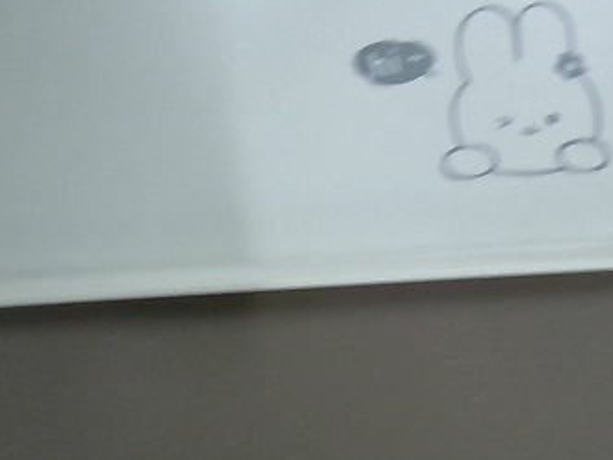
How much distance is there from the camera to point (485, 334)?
29.9 cm

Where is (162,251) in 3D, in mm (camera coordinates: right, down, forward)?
(-50, 8, 309)

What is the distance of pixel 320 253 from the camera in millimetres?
305

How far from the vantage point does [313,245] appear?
30.5cm

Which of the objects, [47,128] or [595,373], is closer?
[595,373]

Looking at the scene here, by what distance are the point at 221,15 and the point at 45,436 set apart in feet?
0.524

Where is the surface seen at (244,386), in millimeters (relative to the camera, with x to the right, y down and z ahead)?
(-22, 55, 304)

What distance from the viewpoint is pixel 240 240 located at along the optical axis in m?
0.307

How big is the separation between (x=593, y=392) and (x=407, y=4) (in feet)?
0.507

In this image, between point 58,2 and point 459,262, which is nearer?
point 459,262

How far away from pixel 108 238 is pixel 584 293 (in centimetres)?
16.9

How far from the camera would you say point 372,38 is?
0.310 meters

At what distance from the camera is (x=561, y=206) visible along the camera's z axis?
300 millimetres

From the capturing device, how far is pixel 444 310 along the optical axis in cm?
30.1

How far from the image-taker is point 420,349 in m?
0.301

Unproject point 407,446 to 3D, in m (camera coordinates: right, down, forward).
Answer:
(0.035, 0.076, 0.298)

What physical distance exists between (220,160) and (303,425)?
98mm

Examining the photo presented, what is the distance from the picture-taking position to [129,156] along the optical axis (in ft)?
1.027

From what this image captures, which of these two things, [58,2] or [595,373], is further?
[58,2]

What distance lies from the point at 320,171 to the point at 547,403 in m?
0.115
